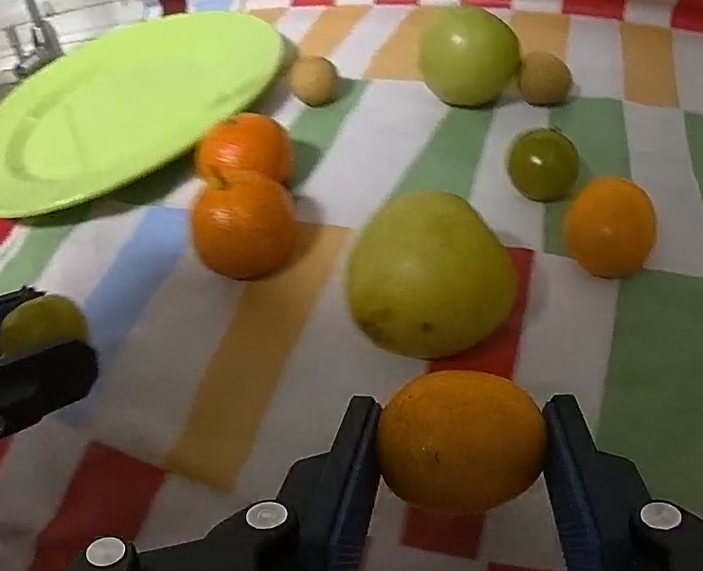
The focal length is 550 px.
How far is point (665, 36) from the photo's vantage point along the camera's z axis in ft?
0.93

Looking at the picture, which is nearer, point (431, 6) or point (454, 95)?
point (454, 95)

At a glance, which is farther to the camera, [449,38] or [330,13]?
[330,13]

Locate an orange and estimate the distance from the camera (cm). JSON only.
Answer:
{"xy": [461, 454], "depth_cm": 9.9}

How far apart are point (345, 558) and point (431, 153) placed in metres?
0.19

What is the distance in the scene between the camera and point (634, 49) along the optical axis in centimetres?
27.5

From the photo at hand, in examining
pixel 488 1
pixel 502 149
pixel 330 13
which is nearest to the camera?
pixel 502 149

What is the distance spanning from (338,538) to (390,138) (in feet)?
0.67

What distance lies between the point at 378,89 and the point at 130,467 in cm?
21.6

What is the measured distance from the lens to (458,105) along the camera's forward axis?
0.26 metres

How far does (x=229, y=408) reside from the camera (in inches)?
6.77

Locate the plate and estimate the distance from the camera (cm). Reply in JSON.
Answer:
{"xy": [122, 112], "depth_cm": 30.8}

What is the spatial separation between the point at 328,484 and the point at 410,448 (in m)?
0.02

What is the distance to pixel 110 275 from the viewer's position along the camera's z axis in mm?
222

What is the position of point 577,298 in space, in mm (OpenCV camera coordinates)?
(75, 5, 173)

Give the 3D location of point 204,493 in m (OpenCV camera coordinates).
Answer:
(-0.046, 0.061, 0.155)

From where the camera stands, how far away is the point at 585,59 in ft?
0.89

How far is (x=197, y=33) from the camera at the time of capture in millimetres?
350

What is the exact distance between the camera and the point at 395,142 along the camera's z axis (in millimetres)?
246

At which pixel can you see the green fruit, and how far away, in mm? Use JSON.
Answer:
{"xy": [46, 319], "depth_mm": 139}
